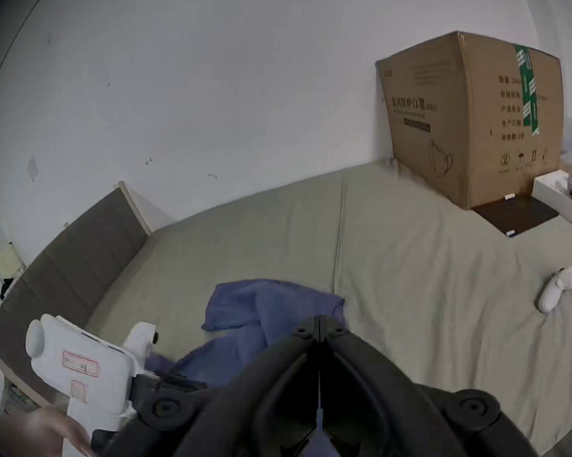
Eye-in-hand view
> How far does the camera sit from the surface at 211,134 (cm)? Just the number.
98.1
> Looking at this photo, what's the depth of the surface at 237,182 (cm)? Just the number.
110.5
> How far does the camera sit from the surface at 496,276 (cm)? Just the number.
29.0
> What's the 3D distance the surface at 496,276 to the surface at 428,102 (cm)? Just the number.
54.3
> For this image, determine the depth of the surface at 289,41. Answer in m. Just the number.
0.749
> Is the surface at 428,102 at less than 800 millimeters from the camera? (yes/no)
yes
